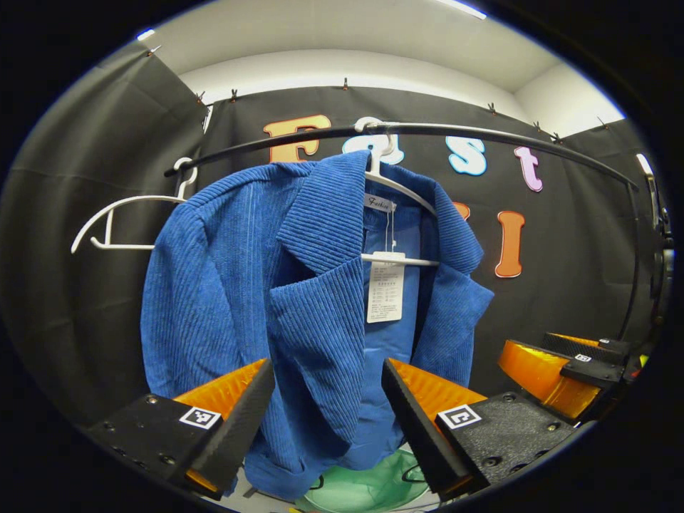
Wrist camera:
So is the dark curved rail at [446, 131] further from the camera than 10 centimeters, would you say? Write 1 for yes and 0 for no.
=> 1
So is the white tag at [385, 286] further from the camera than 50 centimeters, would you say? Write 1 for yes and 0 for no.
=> 0
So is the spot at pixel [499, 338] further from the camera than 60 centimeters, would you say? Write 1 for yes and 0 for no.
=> 1
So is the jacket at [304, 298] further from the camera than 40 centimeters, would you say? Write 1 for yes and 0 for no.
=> 0
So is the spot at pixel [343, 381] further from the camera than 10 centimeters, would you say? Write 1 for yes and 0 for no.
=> 1
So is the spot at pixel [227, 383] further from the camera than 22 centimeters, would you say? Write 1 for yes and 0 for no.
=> 0
